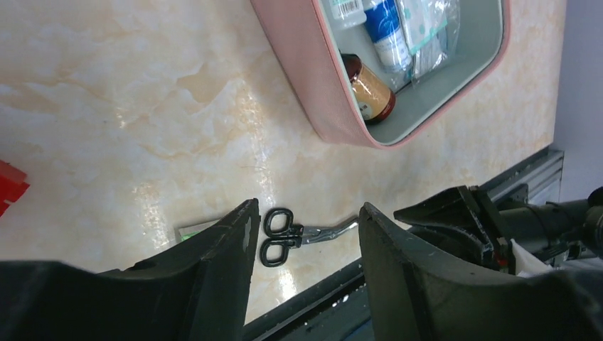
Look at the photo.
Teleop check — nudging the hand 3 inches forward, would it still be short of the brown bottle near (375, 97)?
Yep.
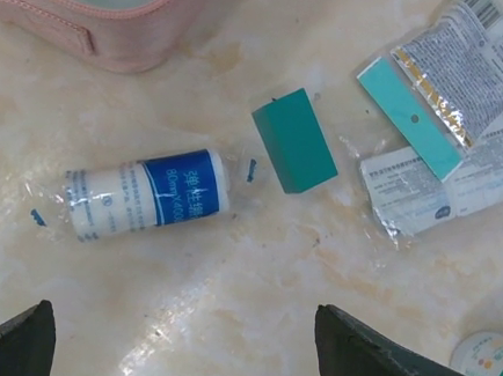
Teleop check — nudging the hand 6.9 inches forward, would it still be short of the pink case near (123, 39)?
Nope.
